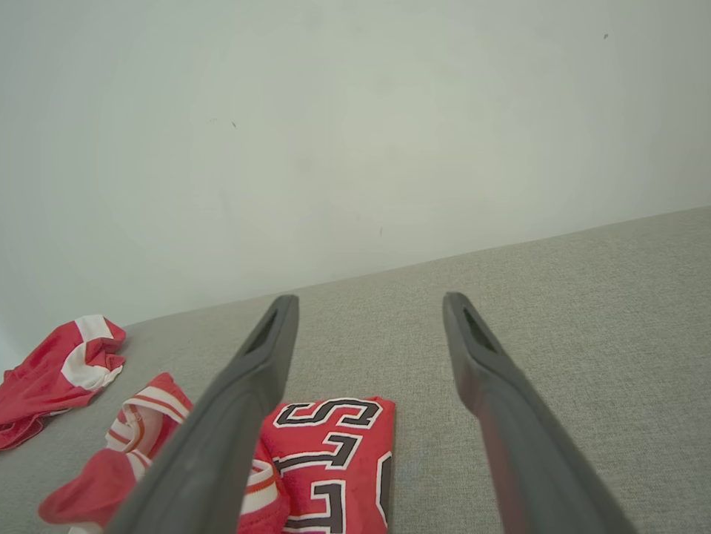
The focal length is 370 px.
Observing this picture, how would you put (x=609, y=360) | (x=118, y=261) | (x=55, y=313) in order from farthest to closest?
(x=55, y=313)
(x=118, y=261)
(x=609, y=360)

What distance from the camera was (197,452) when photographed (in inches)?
2.46

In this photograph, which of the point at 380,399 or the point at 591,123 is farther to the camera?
the point at 591,123

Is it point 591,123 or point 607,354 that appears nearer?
point 607,354

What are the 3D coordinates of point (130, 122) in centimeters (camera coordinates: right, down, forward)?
(-40.2, -25.8, 69.0)

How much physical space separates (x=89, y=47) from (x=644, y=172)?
3.063ft

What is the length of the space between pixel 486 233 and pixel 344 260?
0.27m

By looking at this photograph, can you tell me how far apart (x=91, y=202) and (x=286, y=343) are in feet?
2.86

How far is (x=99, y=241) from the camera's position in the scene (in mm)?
816

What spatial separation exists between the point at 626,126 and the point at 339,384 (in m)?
0.56

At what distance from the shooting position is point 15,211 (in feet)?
2.75

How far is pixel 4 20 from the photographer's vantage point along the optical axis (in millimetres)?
663

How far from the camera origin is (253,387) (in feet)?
0.26

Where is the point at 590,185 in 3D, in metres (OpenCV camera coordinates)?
(0.378, -0.133, 0.558)

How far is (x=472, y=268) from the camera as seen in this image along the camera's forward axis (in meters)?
0.42

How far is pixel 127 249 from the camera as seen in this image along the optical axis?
810 mm

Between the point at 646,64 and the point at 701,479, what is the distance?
56.2 cm

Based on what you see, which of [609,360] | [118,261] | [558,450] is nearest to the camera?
[558,450]

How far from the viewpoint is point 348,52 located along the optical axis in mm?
565

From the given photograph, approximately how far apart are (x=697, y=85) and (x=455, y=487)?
63.9 cm

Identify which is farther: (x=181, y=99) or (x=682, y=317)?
(x=181, y=99)

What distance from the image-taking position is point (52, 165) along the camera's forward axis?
2.505ft

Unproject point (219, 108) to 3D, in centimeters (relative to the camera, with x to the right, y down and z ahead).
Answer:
(-22.7, -26.5, 64.2)
